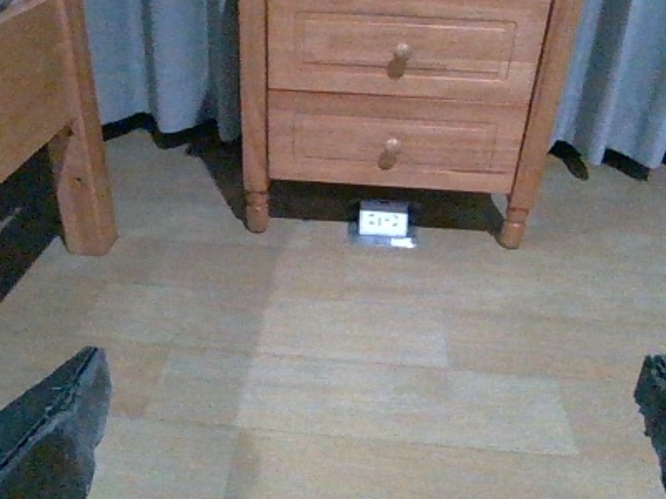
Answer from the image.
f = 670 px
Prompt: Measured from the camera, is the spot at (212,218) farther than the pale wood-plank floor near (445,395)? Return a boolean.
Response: true

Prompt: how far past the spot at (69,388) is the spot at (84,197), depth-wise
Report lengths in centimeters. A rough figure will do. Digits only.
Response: 86

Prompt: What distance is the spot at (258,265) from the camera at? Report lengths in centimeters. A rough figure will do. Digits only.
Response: 104

